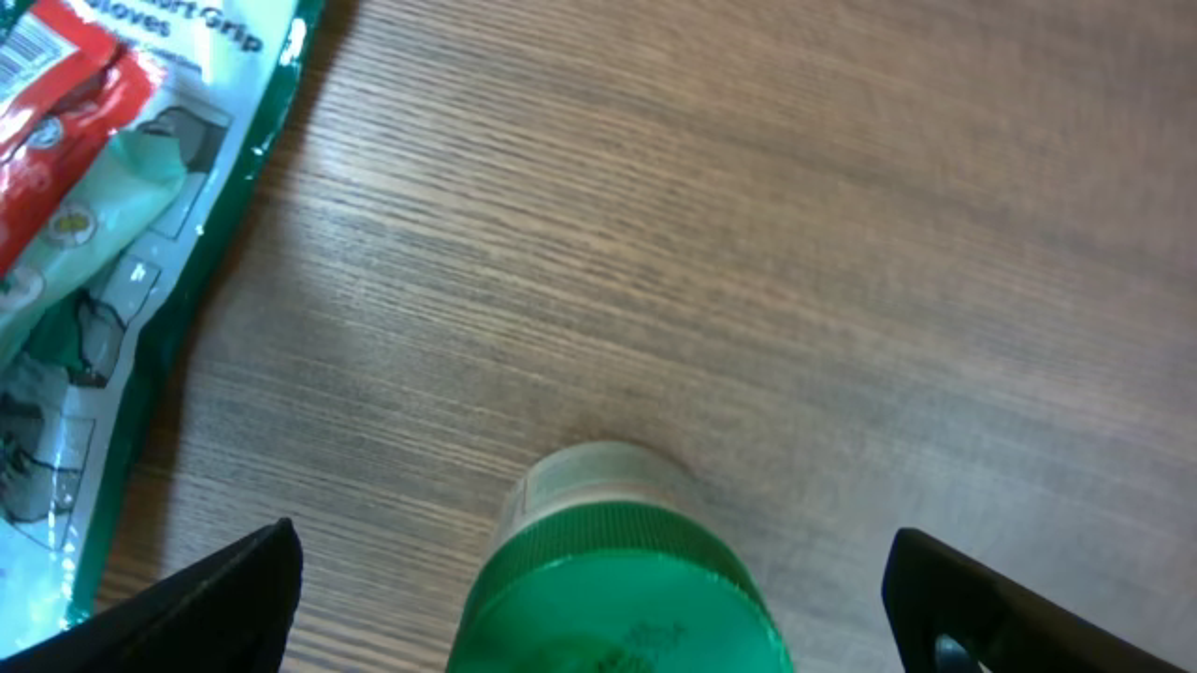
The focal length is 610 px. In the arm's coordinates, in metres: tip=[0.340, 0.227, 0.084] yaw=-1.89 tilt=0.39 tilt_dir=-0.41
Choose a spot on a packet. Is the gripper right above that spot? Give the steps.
Packet: pixel (88, 367)
Spot straight below the gripper: (588, 522)
Offset right in the image: about -0.137 m
Offset up in the image: about 0.021 m
Image right, in the arm's axes = (cos(yaw), sin(yaw)) = (cos(-1.89), sin(-1.89)) = (-0.314, -0.949)
Image up, in the arm's axes = (-sin(yaw), cos(yaw)) = (0.949, -0.314)
Move = offset right * image right + offset up * image up = -0.137 * (-0.314, -0.949) + 0.021 * (0.949, -0.314) = (0.063, 0.123) m
New position = tip + move = (0.340, 0.227) + (0.063, 0.123) = (0.403, 0.350) m
Length of the move = sqrt(0.063^2 + 0.123^2) = 0.138 m
Lined up (within 0.02 m)? 0.138 >= 0.02, so no
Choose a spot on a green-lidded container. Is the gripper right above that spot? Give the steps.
Green-lidded container: pixel (612, 591)
Spot straight below the gripper: (588, 522)
Offset right in the image: about 0.004 m
Offset up in the image: about -0.009 m
Image right, in the arm's axes = (cos(yaw), sin(yaw)) = (cos(-1.89), sin(-1.89)) = (-0.314, -0.949)
Image up, in the arm's axes = (-sin(yaw), cos(yaw)) = (0.949, -0.314)
Move = offset right * image right + offset up * image up = 0.004 * (-0.314, -0.949) + (-0.009) * (0.949, -0.314) = (-0.010, -0.001) m
New position = tip + move = (0.340, 0.227) + (-0.010, -0.001) = (0.330, 0.226) m
Length of the move = sqrt((-0.010)^2 + (-0.001)^2) = 0.010 m
Lined up (within 0.02 m)? 0.010 < 0.02, so yes
